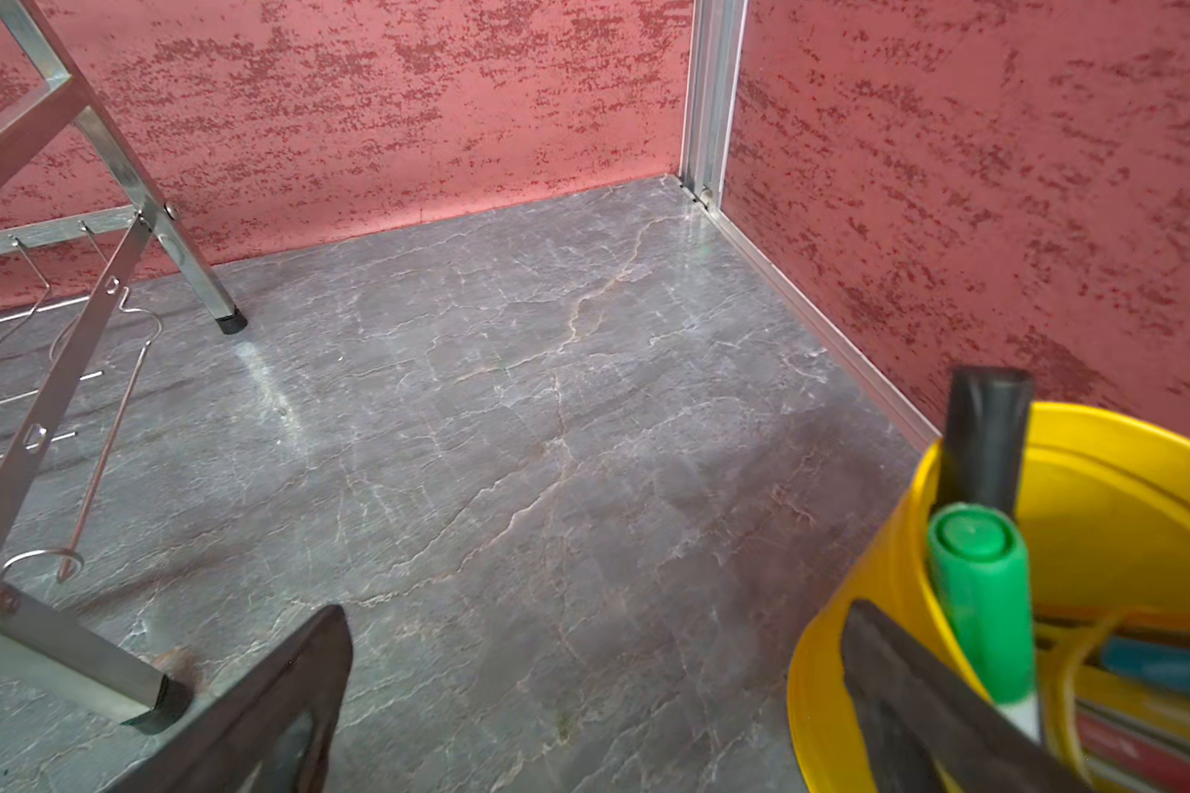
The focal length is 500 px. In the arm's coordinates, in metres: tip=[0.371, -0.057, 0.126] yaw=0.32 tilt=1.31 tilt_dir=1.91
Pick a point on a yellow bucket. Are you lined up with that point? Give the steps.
Yellow bucket: at (1152, 523)
Going straight down, the gripper lands at: (607, 778)
Offset right in the image ~ 0.144 m
Offset up in the image ~ 0.029 m
Image right, in the arm's axes = (cos(yaw), sin(yaw)) = (cos(0.32), sin(0.32)) = (0.949, 0.315)
Image up, in the arm's axes = (-sin(yaw), cos(yaw)) = (-0.315, 0.949)
Move = offset right * image right + offset up * image up = 0.144 * (0.949, 0.315) + 0.029 * (-0.315, 0.949) = (0.128, 0.073) m
New position = tip + move = (0.371, -0.057) + (0.128, 0.073) = (0.499, 0.016) m
Distance to move = sqrt(0.128**2 + 0.073**2) = 0.147 m
Lined up (within 0.02 m)? 0.147 >= 0.02, so no
